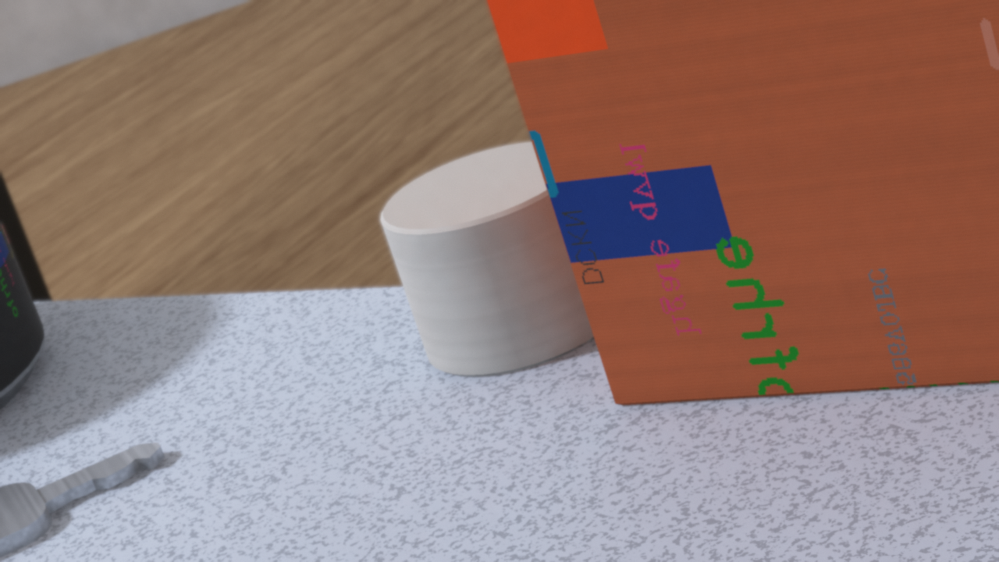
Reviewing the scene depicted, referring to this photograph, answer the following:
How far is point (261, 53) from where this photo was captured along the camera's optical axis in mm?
3584

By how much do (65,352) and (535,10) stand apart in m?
0.179

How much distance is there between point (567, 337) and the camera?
0.460 m

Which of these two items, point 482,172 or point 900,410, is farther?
point 482,172

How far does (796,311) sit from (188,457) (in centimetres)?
12.4

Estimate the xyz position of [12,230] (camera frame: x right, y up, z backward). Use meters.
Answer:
(-0.385, 0.040, -2.041)

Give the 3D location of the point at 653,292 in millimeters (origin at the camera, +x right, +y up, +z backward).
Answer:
(25, -2, -420)

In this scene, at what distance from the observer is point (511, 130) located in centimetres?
292.1

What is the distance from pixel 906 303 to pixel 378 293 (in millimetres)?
148

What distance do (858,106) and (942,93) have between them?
0.014m

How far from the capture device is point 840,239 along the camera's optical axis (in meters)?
0.399

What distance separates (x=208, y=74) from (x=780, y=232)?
10.515ft

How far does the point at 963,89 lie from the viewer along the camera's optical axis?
1.242 ft

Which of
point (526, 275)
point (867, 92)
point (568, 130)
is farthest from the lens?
point (526, 275)

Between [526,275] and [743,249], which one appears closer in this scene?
[743,249]

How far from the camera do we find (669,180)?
0.408m

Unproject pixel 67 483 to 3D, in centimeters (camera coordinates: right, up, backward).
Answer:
(-7.9, -3.7, -46.9)

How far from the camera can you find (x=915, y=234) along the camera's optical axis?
15.48 inches

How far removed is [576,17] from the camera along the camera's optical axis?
402mm

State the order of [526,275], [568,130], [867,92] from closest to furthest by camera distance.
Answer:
[867,92]
[568,130]
[526,275]

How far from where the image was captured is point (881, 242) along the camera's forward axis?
15.61 inches

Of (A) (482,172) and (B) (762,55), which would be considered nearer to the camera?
(B) (762,55)

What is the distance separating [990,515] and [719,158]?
74 mm
